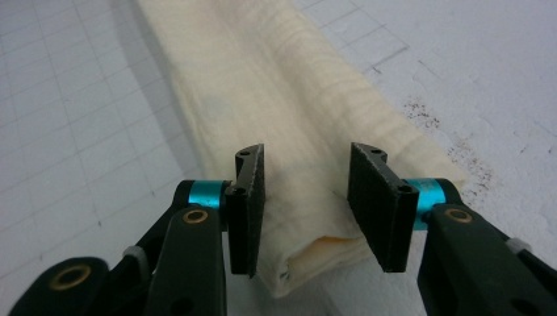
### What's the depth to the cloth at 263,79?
approx. 6.0 inches

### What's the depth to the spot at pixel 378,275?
approx. 3.9 inches

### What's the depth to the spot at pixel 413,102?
approx. 5.2 inches

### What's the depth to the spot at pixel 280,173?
approx. 4.5 inches

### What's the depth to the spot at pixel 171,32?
approx. 6.5 inches

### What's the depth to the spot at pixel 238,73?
approx. 6.2 inches

